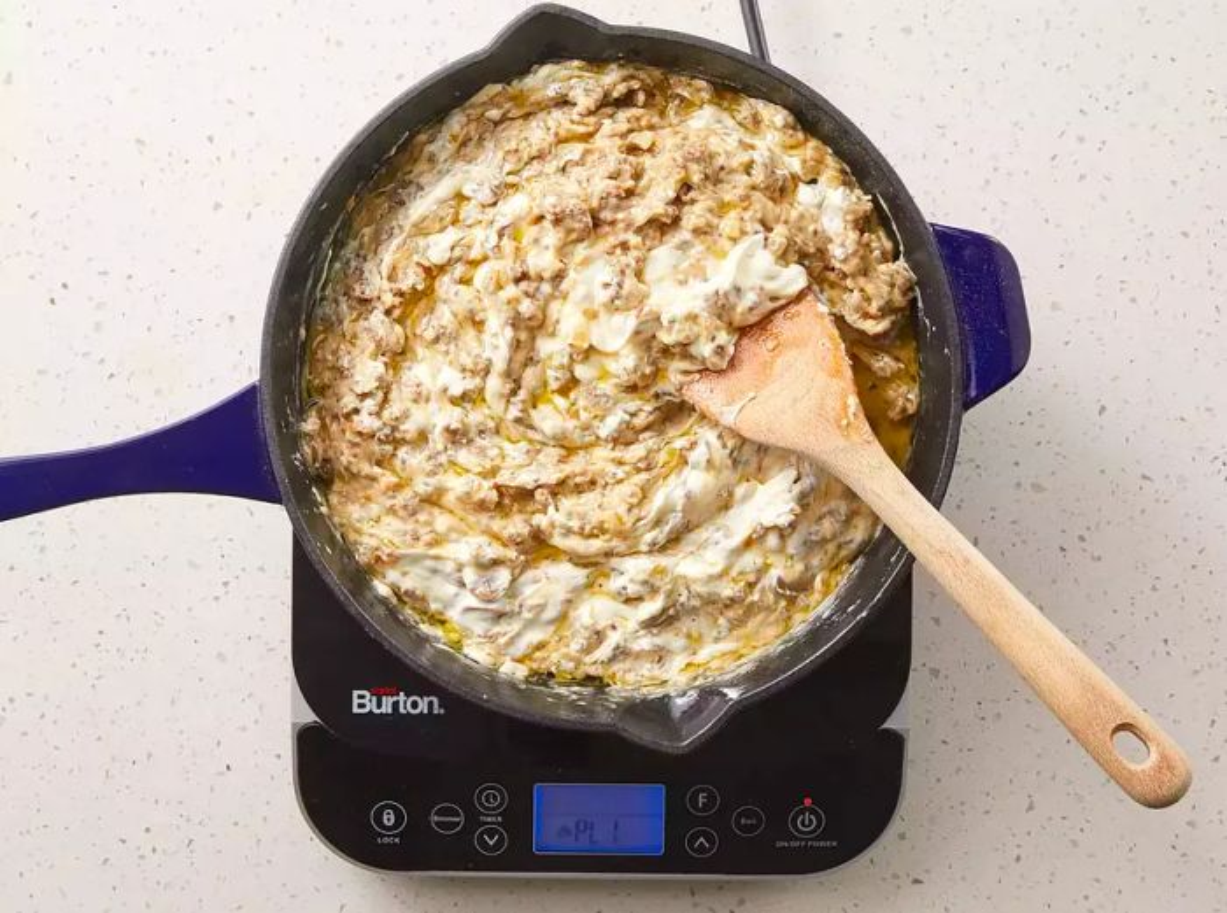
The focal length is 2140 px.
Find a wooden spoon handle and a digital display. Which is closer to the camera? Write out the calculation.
Wooden spoon handle: at (1024, 633), depth ≈ 91.2 cm
Digital display: at (598, 819), depth ≈ 109.6 cm
Comparison: 91.2 < 109.6
Closer to the camera: wooden spoon handle
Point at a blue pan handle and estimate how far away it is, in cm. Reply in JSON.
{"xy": [985, 309], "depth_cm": 100.1}
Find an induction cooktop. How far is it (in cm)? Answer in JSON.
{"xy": [591, 782], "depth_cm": 109.1}
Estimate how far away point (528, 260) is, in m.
0.979
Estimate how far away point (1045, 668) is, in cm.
90.8
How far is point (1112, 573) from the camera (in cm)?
113.9
